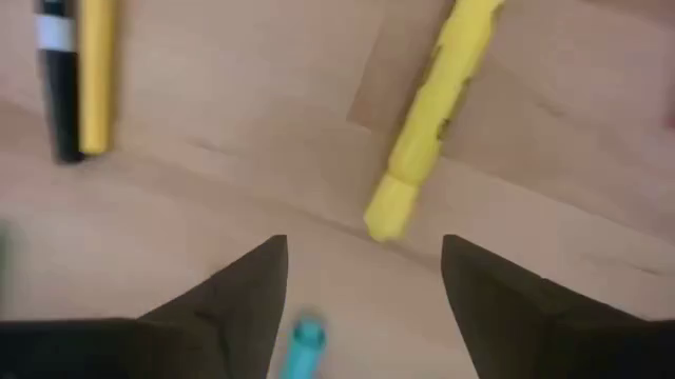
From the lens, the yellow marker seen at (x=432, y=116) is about 13 cm away.
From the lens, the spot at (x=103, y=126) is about 15 cm away.
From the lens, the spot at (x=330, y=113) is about 15 cm away.
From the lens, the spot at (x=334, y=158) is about 15 cm away.
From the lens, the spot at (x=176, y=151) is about 16 cm away.
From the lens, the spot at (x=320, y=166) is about 16 cm away.
